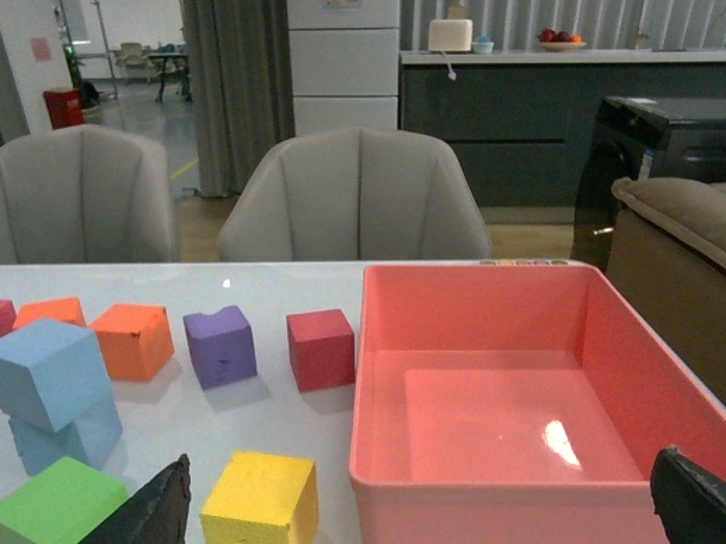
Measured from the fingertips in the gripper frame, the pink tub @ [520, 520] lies 9.1 centimetres right, 18.6 centimetres down and 15.7 centimetres forward.
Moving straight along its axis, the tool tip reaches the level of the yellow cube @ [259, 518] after 16.9 centimetres.
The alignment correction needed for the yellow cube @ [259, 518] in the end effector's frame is 6.6 centimetres left and 19.8 centimetres down.
